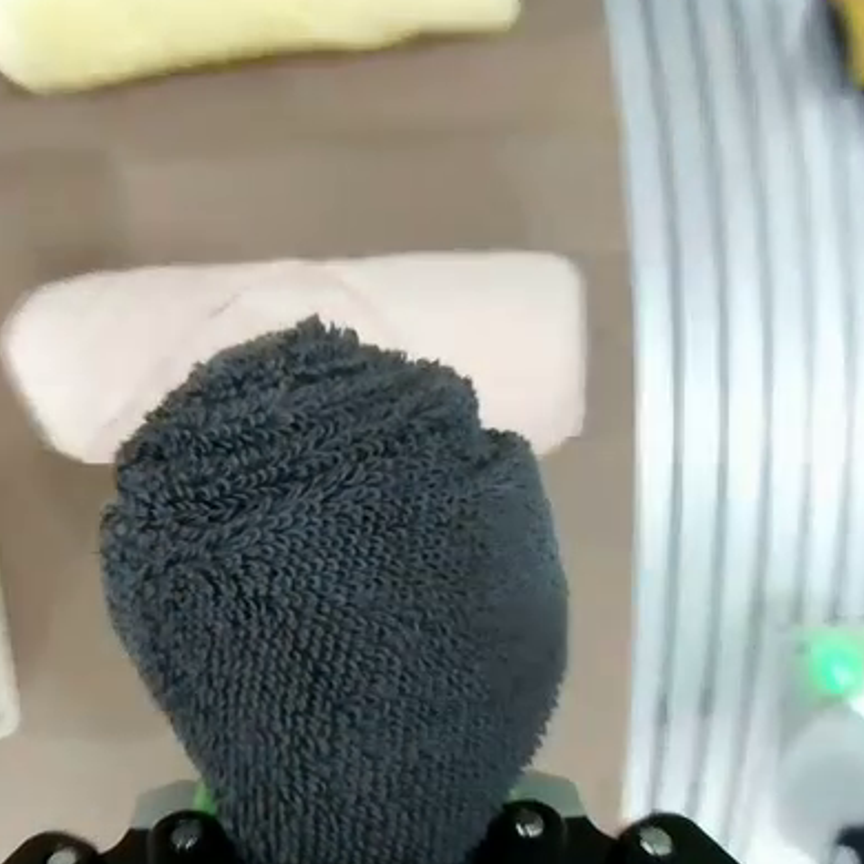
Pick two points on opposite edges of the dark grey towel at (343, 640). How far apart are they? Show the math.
Physical size ~ 5.8 cm
Endpoints: (169, 719), (555, 546)
Size in pixels = sqrt((555 - 169)**2 + (719 - 546)**2) = 423 px
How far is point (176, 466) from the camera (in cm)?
10.4
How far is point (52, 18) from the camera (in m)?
0.260
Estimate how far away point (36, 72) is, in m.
0.283
